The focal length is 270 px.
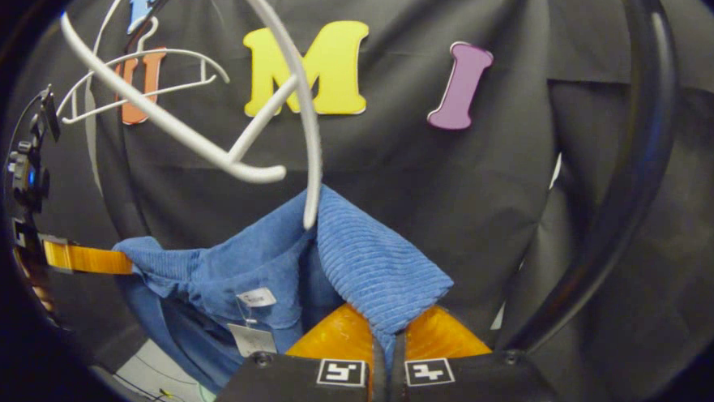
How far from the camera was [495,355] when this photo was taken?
2.47 inches

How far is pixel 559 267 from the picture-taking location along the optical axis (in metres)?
0.558

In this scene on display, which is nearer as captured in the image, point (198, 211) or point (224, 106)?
point (224, 106)

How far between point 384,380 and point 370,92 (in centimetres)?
67.2

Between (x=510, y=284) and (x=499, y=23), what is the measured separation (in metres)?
1.028

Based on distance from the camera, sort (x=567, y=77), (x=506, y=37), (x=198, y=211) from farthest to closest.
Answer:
(x=198, y=211) > (x=506, y=37) > (x=567, y=77)

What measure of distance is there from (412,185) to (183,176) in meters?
0.707

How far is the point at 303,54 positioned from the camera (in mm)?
575

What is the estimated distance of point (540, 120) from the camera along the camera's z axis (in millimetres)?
589

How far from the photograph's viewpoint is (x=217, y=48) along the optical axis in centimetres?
54.7

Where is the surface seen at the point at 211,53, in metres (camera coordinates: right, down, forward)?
(-0.442, -0.468, 0.549)

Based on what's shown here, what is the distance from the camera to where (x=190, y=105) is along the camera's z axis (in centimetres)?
59.6

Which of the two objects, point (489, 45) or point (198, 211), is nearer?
point (489, 45)

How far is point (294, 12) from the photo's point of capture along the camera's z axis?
0.517 metres

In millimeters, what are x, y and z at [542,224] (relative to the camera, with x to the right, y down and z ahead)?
(598, 99, 683)

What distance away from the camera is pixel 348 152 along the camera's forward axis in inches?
27.18

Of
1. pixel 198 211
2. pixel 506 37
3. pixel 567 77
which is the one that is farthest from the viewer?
pixel 198 211

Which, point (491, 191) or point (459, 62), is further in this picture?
point (491, 191)

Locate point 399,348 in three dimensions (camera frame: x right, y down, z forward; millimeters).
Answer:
(14, 64, 84)

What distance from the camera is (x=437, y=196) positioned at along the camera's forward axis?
0.726m

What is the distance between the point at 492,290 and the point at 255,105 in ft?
3.534

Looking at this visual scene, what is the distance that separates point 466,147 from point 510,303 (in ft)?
2.133

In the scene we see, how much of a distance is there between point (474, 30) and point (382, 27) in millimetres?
262
